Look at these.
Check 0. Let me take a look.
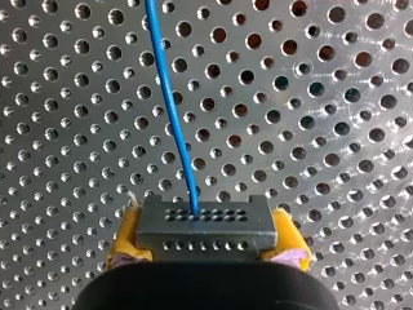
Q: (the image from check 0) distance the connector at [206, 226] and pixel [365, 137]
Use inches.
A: 6.1
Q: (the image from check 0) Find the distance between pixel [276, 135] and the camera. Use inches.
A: 9.4
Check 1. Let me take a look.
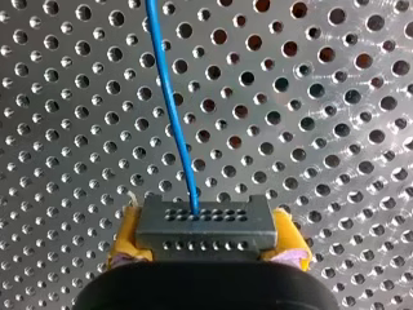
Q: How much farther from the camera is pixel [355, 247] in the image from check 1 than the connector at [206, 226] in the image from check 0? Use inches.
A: 5.8
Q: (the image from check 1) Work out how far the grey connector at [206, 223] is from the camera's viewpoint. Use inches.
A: 4.4
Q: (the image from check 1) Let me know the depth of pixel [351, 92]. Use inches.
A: 8.9
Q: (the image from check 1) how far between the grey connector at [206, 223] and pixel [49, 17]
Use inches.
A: 7.2
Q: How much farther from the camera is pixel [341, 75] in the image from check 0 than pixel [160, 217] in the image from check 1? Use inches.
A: 4.2
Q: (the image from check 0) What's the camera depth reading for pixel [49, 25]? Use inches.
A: 9.2
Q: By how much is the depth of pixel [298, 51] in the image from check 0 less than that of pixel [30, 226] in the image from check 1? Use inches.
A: 2.9
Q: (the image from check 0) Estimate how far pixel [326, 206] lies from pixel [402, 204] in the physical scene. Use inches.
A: 1.8
